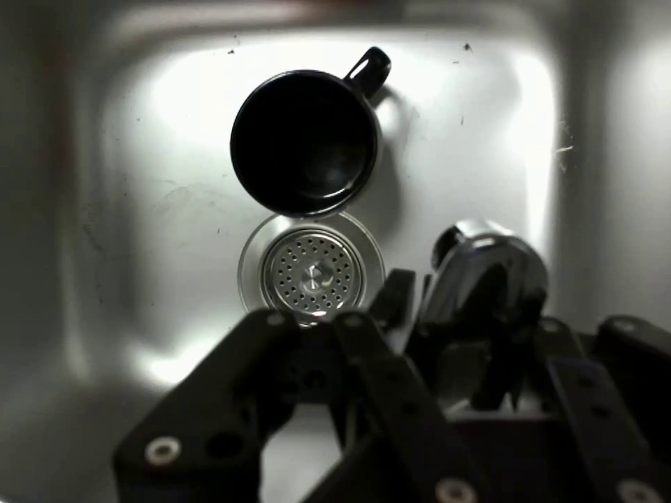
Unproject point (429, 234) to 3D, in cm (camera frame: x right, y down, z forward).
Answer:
(7.5, -1.4, 41.6)

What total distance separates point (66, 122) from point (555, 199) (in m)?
0.38

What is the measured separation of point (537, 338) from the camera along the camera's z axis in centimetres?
12.2

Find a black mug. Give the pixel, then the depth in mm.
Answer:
(305,144), 375 mm

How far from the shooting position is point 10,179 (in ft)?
1.17

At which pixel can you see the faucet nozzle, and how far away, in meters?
[484, 279], 0.130 meters

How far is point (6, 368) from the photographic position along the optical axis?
0.34m

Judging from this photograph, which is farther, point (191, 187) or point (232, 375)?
point (191, 187)

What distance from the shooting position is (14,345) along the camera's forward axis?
0.35 metres

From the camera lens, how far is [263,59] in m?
0.41

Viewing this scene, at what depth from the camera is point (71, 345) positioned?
408 millimetres

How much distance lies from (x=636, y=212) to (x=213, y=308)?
1.061 ft

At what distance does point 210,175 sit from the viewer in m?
0.42

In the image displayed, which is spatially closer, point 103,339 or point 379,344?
point 379,344

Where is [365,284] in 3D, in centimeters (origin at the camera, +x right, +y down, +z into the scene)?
(2.5, 2.8, 42.6)

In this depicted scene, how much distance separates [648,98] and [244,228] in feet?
0.98

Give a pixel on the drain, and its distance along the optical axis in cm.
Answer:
[313,276], 43.4 cm

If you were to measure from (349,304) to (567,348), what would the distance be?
32.0cm

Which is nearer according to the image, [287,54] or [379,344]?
[379,344]

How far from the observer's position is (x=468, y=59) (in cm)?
39.6
